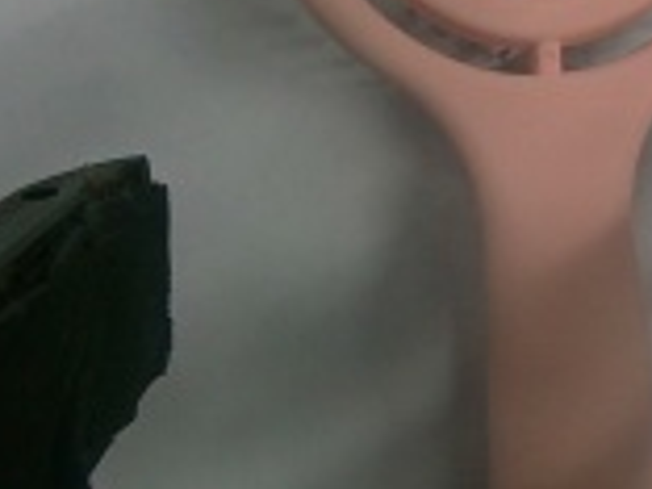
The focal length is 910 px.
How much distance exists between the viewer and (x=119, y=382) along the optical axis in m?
0.088

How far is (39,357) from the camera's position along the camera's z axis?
7.7cm

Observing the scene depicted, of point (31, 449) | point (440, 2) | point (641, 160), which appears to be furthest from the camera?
point (641, 160)

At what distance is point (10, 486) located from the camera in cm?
7.4

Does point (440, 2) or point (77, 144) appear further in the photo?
point (77, 144)

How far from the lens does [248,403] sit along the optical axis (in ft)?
0.469

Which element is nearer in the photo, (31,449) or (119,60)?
(31,449)

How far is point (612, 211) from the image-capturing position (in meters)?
0.112

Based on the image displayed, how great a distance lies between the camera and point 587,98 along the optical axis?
110 millimetres

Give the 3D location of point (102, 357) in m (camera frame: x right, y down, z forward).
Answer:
(-0.019, 0.010, 0.085)

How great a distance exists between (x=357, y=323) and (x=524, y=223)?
3.7 cm

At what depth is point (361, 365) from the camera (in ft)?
0.461

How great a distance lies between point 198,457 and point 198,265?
0.094ft

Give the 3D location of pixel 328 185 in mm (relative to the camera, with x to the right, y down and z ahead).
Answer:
(1, -9, 139)

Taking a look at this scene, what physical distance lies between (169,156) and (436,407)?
55 mm

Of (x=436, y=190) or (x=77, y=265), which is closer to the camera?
(x=77, y=265)

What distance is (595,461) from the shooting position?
0.110m

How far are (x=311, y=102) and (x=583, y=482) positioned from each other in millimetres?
67

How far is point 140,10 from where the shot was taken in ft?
0.461

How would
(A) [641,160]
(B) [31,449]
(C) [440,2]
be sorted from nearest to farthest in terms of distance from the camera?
(B) [31,449] < (C) [440,2] < (A) [641,160]

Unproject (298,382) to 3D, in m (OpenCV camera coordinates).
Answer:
(-0.003, 0.020, 0.142)

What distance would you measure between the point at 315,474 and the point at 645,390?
54 mm

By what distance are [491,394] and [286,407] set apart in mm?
38
